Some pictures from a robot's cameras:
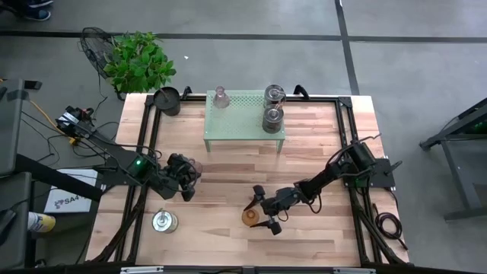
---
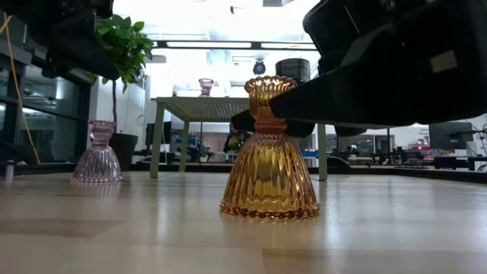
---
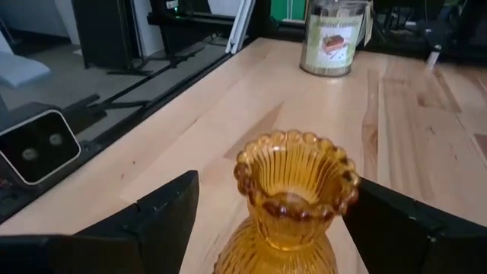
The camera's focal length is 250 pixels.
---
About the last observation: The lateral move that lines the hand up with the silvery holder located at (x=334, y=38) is 4 inches right.
